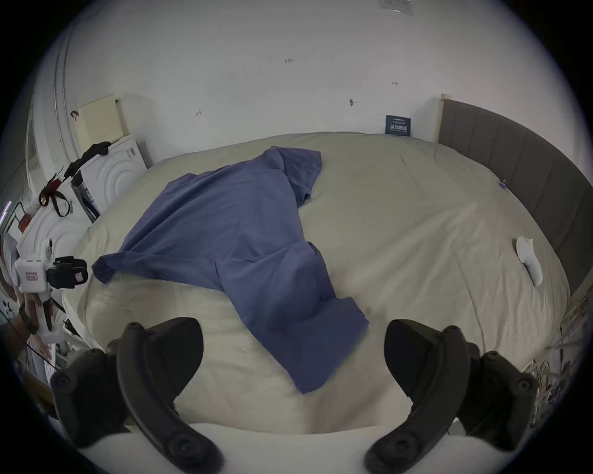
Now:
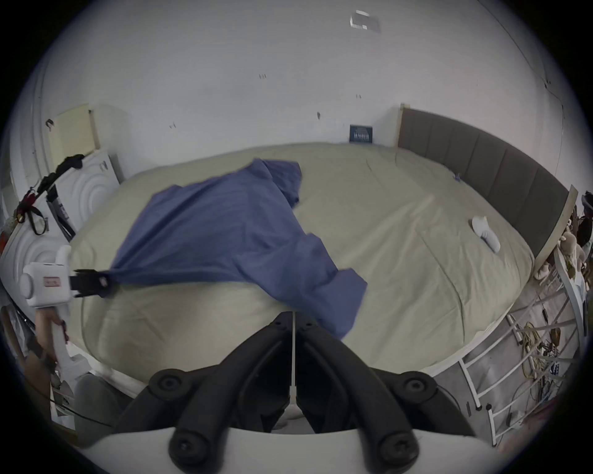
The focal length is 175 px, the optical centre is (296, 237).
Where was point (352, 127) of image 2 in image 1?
[388, 117]
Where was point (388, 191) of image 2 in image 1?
[423, 193]
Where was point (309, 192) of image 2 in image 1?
[325, 188]
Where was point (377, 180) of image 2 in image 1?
[411, 178]
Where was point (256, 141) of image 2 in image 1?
[284, 129]
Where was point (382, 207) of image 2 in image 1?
[413, 213]
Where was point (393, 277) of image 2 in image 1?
[408, 315]
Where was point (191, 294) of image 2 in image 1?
[171, 295]
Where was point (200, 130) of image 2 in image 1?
[225, 118]
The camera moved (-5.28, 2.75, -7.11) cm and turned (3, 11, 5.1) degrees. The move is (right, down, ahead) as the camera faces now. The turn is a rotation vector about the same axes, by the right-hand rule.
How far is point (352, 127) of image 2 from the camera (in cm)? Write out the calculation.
In image 1: (388, 117)
Lens distortion: too large to triangulate
Depth ~ 100.4 cm
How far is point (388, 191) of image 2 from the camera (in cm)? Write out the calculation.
In image 1: (423, 193)
Lens distortion: too large to triangulate
Depth ~ 47.8 cm
